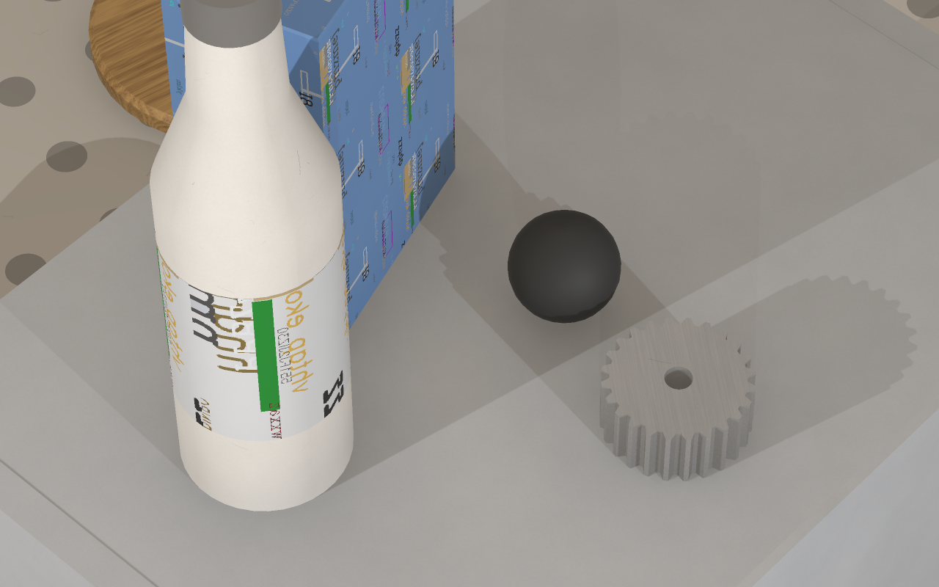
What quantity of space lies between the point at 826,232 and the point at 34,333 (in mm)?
286

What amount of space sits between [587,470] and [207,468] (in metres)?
0.130

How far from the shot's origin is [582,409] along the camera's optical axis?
121.3 cm

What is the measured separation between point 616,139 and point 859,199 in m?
0.092

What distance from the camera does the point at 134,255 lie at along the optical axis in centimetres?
125.8

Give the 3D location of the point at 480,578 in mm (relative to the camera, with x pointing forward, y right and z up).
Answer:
(1169, 4, -95)

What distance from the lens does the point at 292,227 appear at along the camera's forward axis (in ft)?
3.543

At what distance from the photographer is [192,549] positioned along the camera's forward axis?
1.177 m

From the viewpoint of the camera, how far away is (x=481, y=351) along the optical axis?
4.035 ft

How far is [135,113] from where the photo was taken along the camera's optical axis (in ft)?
5.488

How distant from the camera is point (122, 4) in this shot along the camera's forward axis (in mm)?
1707

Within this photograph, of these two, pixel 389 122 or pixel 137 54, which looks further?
pixel 137 54

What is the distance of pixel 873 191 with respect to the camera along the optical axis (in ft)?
4.184

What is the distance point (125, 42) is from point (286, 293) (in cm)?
61.3

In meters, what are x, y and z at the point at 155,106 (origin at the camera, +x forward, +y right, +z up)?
(1.665, -0.149, 0.089)

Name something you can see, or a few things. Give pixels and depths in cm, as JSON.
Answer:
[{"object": "bottle", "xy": [252, 268], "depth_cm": 108.6}]

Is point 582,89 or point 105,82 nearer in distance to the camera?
point 582,89

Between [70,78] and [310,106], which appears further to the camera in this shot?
[70,78]
